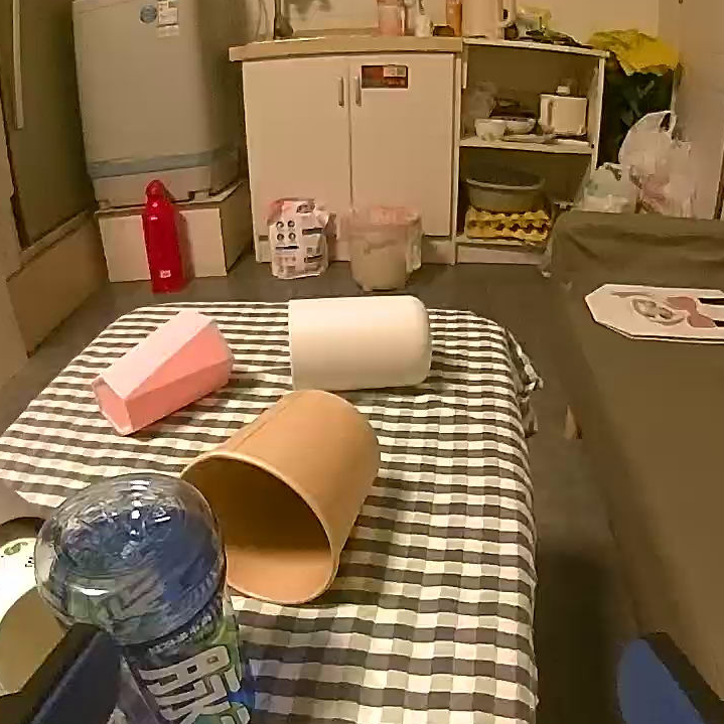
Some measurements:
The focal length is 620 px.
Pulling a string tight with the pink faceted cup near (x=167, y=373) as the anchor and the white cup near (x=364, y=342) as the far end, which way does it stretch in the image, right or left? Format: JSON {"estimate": "right"}
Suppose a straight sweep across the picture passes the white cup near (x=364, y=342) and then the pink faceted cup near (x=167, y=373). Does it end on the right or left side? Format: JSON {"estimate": "left"}
